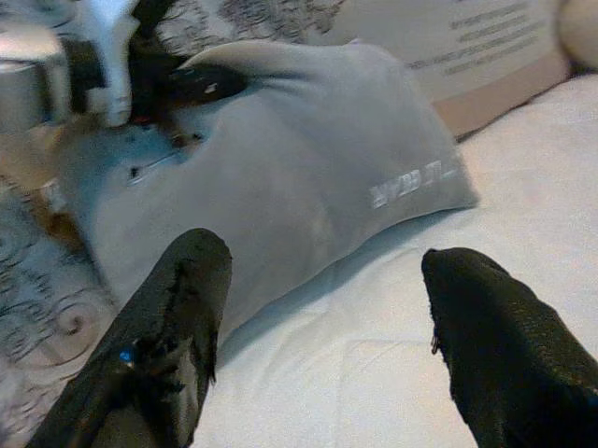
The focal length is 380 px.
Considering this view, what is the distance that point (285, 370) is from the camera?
28.8 centimetres

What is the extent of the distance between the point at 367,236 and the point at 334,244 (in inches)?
1.60

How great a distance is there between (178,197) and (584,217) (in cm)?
42.7

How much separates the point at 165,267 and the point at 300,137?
255 millimetres

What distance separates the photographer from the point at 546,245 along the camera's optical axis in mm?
383

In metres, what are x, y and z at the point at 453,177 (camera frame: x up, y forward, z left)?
(0.047, 0.405, -0.166)

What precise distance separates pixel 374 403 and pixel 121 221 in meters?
0.225

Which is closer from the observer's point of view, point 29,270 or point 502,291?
point 502,291

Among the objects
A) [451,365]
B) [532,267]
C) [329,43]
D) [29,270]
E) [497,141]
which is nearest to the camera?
[451,365]

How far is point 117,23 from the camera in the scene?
0.797 ft

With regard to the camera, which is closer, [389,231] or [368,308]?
[368,308]

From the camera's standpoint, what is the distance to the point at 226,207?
28.5cm

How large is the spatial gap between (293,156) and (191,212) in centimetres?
9.4

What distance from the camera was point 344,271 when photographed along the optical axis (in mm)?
373

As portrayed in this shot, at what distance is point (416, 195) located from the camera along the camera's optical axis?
1.227ft

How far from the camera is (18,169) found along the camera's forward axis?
29.0cm

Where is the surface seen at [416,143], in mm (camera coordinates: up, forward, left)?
(77, 371, -115)

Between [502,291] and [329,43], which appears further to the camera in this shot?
[329,43]

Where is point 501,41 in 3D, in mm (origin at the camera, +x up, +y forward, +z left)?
(298, 622, -335)

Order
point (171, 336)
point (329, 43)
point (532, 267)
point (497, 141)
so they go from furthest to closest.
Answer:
point (497, 141) → point (329, 43) → point (532, 267) → point (171, 336)

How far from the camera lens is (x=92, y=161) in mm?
298

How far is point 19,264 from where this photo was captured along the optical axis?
0.281 m

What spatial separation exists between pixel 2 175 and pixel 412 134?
0.350 metres
